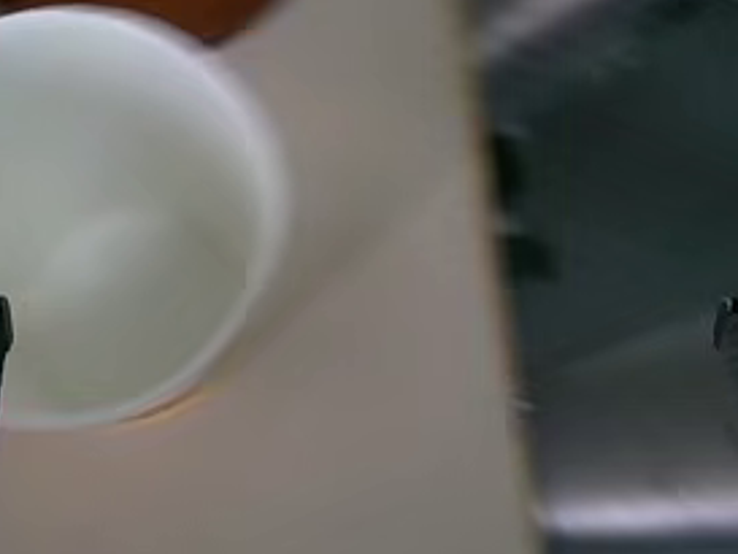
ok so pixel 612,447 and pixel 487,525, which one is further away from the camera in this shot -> pixel 612,447
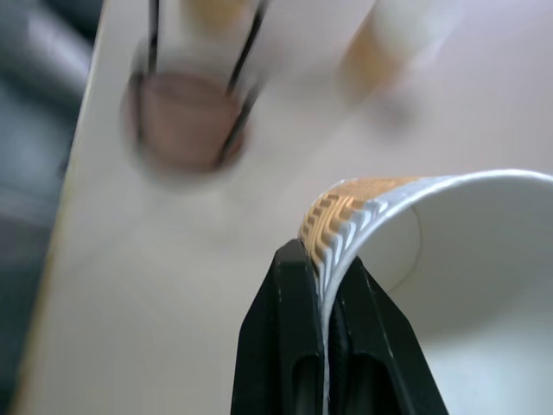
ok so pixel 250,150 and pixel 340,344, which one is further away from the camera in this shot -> pixel 250,150
